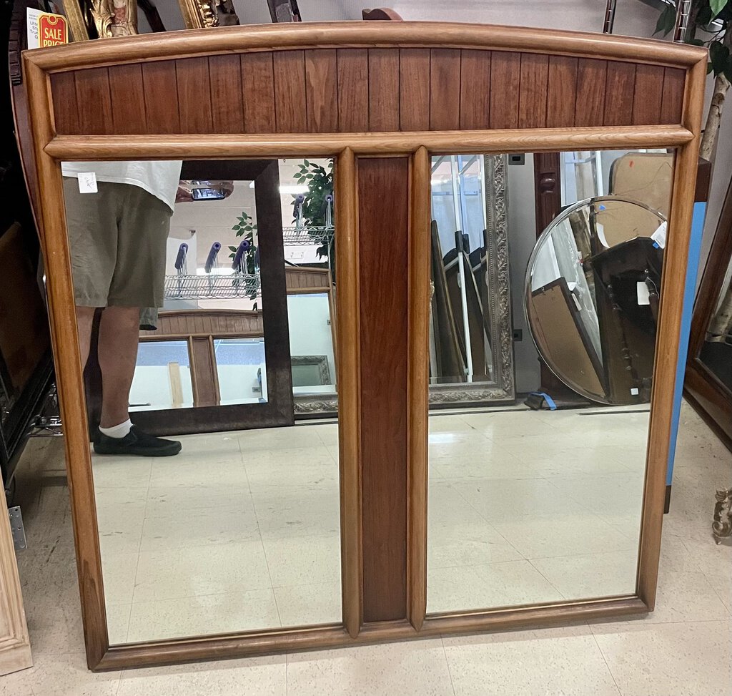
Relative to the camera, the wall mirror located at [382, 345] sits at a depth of 1.66 metres.
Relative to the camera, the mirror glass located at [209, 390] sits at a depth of 1.71 metres.
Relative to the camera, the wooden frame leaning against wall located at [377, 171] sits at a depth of 1.59 metres.
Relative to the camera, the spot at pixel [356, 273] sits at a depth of 1.62 metres.
